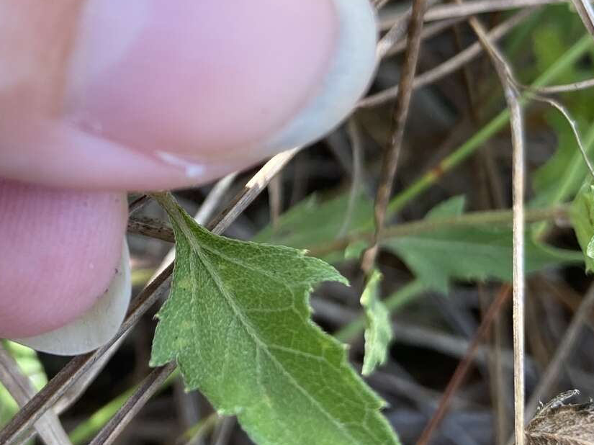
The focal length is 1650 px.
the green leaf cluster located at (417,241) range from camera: 14.7 centimetres
